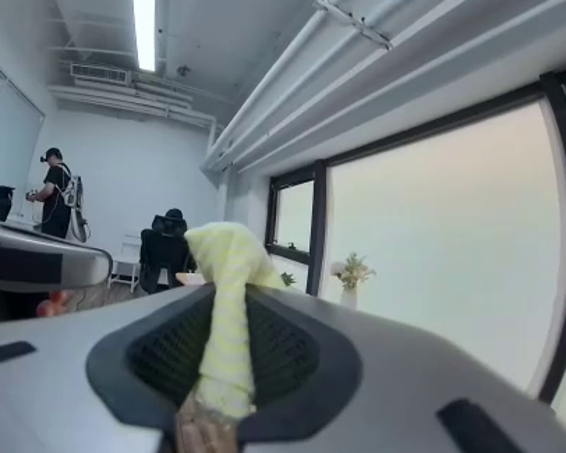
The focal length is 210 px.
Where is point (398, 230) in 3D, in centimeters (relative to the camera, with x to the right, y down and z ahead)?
(74.4, 4.5, 136.4)

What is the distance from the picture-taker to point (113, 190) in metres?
2.635

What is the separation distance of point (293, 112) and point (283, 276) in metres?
1.153

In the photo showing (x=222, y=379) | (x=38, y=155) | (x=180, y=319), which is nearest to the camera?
(x=180, y=319)

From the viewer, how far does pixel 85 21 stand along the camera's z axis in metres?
1.044

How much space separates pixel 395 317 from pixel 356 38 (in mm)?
1546

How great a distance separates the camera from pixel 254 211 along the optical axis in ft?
9.001

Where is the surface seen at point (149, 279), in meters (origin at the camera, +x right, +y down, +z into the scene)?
(-1.305, 0.593, 1.875)

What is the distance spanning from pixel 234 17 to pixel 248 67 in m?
0.834

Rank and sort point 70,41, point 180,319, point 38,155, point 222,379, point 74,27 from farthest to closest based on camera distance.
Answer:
1. point 38,155
2. point 70,41
3. point 74,27
4. point 222,379
5. point 180,319

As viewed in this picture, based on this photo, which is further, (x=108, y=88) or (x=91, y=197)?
(x=91, y=197)

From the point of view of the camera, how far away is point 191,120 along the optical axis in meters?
2.943

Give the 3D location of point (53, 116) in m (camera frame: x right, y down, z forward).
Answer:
(-3.874, -1.753, 1.923)

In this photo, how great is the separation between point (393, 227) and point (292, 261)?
1221 millimetres

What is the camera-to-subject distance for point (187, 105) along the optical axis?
2.766 meters

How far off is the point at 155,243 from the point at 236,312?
2138 mm

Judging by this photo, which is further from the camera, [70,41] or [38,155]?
[38,155]

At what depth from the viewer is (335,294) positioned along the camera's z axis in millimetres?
1823

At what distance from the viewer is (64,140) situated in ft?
6.904

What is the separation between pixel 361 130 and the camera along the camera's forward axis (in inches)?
50.22

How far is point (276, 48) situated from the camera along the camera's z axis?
1.943 meters

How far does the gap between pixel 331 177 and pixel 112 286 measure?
10.614 ft

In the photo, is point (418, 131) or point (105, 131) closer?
point (418, 131)
